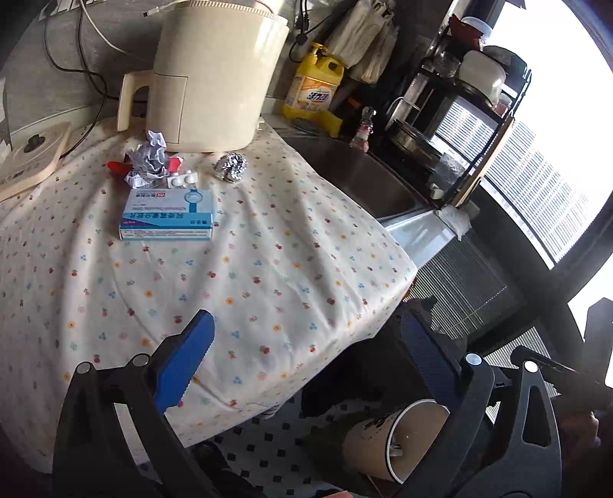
Measure the straight-line distance from the flowered cloth at pixel 268,268 to the surface at 472,261. In millimeters, please. -> about 798 mm
At which pixel can you see a blue medicine box, and how far away, in millimeters? -> 169,215, 214 mm
At which pixel can you see the cream appliance, and how far away, in millimeters? -> 215,77, 248 mm
